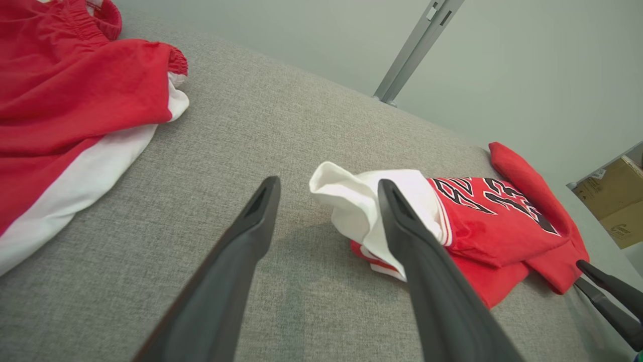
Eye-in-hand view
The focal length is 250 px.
For the spot at 367,54 and the spot at 306,109, whose distance to the camera is larger?
(1) the spot at 306,109
(2) the spot at 367,54
Answer: 2
Out of the spot at 527,29 and the spot at 361,103, which is closer in?
(1) the spot at 527,29
(2) the spot at 361,103
Answer: 2
How far is the spot at 367,54 away from the spot at 527,29?
(1) 17.5 cm
(2) 37.3 cm
(3) 79.6 cm
Answer: 2
Guess how far the spot at 115,228 is from the lens.
(1) 40.8 cm
(2) 13.0 cm
(3) 7.3 cm
(4) 23.0 cm
Answer: 2
If you measured straight from the spot at 306,109 to the spot at 361,103 with a ruler, what would you get?
(1) 5.8 cm
(2) 10.4 cm
Answer: 2
Find the depth of the spot at 257,130.
(1) 21.6 cm
(2) 11.0 cm
Answer: 1
Depth to the spot at 136,322, please.
(1) 35.9 cm
(2) 11.2 cm
(3) 20.1 cm
(4) 64.2 cm
Answer: 2
